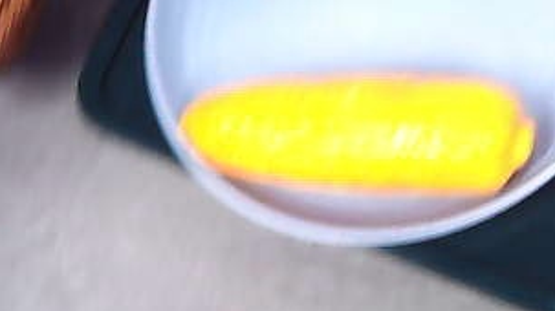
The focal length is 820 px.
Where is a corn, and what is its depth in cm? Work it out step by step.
Pixel: (363, 132)
Edge pixels: (182, 124), (533, 139)
Span in pixels = √((533 - 182)² + (139 - 124)²) = 351 px
Real span ≈ 13.7 cm
Distance = focal length × real span / span in pixels = 820 × 13.7 / 351 = 32.0 cm
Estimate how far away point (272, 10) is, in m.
0.38
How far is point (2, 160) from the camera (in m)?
0.42
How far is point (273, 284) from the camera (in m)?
0.36
